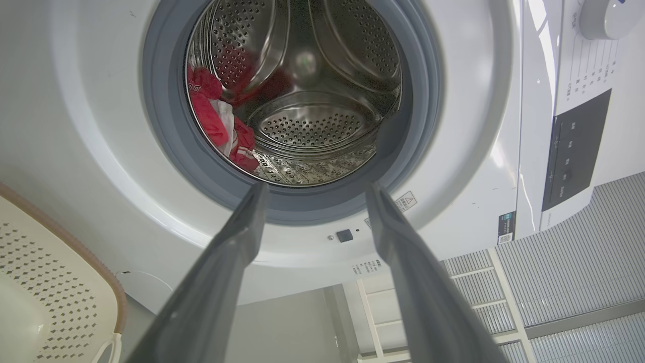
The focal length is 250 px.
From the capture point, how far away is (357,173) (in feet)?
1.31

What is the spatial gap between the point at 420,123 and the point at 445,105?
3.4 centimetres

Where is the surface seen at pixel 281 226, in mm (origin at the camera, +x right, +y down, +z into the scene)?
(-62, 81, 390)

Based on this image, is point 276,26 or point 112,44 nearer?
point 112,44

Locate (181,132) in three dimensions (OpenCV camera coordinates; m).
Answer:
(-0.182, -0.055, 0.318)

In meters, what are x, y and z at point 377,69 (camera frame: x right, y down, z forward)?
(0.139, -0.262, 0.614)

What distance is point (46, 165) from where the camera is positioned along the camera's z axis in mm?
306

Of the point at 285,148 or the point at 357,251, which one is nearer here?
the point at 357,251

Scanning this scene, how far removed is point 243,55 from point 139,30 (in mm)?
403

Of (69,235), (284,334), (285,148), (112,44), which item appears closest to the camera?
(112,44)

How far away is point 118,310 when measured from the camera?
0.35 meters

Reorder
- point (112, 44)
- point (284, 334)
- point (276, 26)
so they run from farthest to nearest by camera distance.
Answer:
point (284, 334), point (276, 26), point (112, 44)

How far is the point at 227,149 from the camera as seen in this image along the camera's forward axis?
0.46 metres

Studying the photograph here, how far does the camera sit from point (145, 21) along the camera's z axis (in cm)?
24.0

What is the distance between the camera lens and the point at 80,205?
34.3 cm

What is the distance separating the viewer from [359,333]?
5.719ft

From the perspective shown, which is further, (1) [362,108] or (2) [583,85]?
(1) [362,108]

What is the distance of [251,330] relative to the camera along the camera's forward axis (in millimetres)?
825

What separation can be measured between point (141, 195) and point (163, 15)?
9.35 inches

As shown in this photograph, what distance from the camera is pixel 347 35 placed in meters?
0.58

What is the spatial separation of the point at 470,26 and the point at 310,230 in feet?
1.07

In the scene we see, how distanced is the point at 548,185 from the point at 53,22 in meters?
0.61

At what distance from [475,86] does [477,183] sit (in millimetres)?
125
